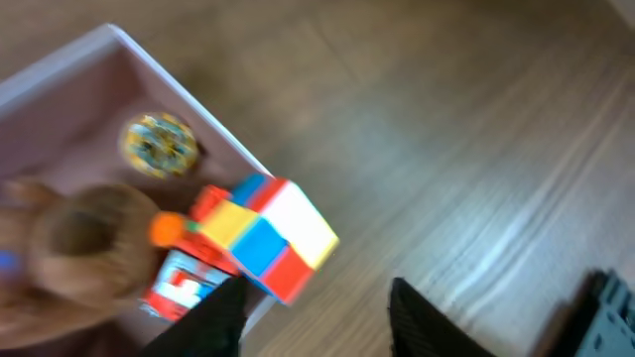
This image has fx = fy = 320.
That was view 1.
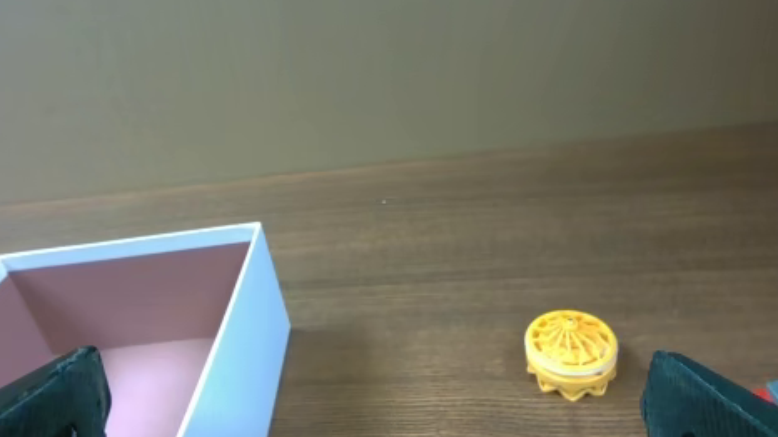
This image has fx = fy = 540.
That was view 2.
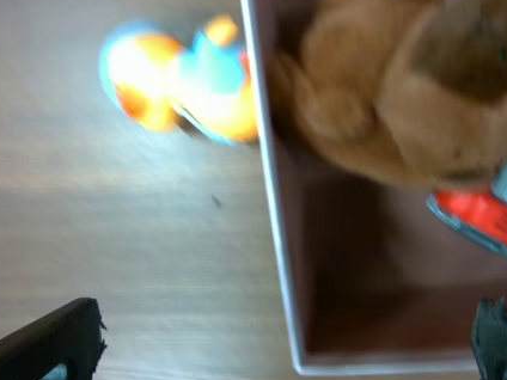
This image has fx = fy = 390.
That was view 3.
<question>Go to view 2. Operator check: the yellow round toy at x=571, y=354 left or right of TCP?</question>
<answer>right</answer>
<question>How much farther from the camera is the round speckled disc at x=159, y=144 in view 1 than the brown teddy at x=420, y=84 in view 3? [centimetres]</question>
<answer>12</answer>
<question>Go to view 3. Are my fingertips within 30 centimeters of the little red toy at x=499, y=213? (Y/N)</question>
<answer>Y.</answer>
